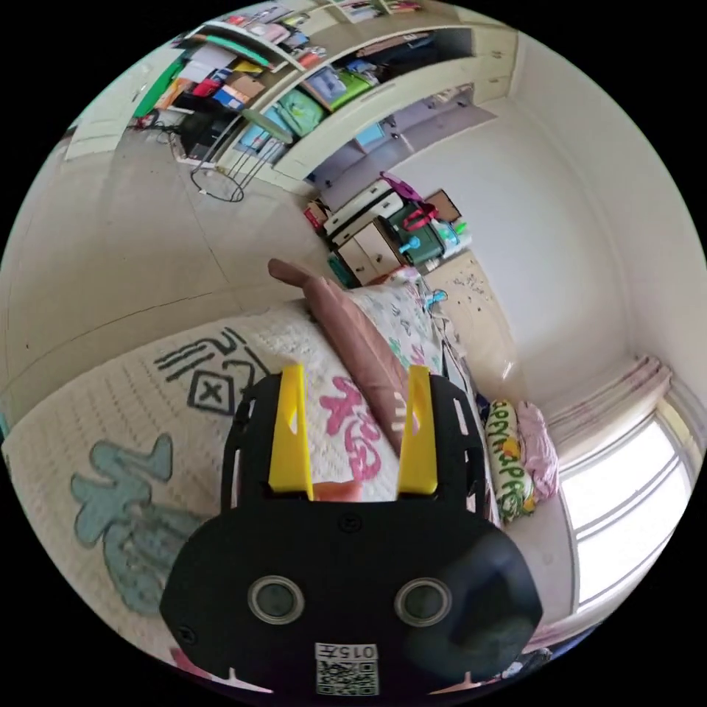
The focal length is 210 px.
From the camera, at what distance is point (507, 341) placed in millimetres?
2413

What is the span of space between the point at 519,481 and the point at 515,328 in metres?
1.954

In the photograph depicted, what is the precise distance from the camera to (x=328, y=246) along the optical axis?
230.0 centimetres

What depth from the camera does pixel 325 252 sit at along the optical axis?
2.176 metres

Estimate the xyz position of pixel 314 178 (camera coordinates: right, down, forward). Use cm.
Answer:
(-61.9, -278.0, 240.3)

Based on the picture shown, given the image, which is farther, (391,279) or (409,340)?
(391,279)

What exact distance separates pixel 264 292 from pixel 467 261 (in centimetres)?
243.0

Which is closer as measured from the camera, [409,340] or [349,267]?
[409,340]

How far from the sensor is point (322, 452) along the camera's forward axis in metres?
0.242

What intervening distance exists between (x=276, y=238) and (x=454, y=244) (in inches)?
78.82

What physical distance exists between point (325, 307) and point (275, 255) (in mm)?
1463

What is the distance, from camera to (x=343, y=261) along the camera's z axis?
216.8cm

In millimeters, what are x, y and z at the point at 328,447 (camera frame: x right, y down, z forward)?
(-35, 115, 256)

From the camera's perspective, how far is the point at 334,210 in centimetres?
241.3

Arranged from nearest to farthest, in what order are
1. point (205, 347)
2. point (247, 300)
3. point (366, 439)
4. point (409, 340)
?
point (205, 347)
point (366, 439)
point (409, 340)
point (247, 300)

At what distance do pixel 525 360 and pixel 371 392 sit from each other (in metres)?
3.163

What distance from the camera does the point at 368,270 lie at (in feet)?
6.760

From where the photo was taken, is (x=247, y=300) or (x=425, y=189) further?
(x=425, y=189)

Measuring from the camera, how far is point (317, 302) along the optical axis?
1.219 ft

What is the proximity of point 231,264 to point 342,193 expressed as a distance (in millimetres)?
2211

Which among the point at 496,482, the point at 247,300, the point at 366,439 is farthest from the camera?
the point at 496,482

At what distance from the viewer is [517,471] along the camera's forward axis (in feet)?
4.773

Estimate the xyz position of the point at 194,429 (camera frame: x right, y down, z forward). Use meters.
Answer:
(-0.140, 0.060, 0.141)
